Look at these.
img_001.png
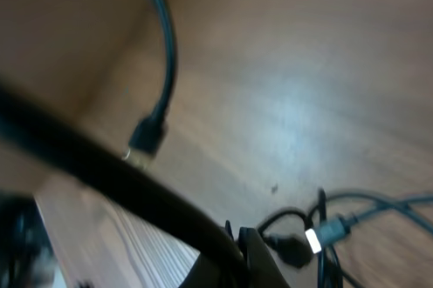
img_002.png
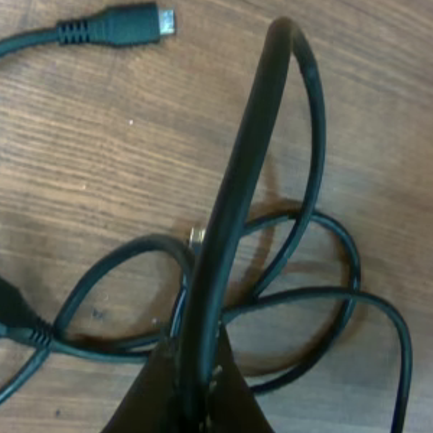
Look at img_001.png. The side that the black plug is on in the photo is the right.
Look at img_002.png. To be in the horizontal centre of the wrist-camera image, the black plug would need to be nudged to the right.
